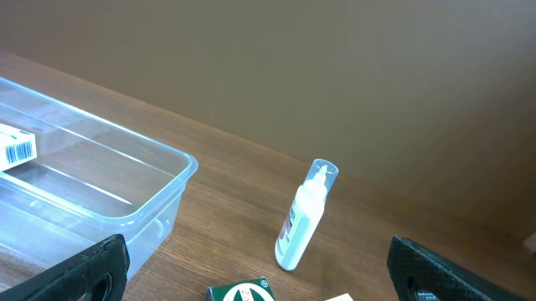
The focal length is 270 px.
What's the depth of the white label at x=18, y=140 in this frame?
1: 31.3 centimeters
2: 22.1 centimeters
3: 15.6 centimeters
1
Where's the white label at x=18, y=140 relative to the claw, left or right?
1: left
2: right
1
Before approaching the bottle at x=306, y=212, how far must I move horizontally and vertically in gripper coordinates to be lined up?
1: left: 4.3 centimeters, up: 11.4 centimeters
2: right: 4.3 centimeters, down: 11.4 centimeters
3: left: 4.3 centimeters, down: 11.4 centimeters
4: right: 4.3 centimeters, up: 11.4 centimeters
2
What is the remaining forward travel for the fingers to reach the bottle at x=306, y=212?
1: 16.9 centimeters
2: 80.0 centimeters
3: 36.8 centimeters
1
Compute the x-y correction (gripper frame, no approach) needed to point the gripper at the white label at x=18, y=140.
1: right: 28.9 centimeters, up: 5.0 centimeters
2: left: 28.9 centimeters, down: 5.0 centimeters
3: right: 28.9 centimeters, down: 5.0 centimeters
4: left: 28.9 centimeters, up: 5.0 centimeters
2
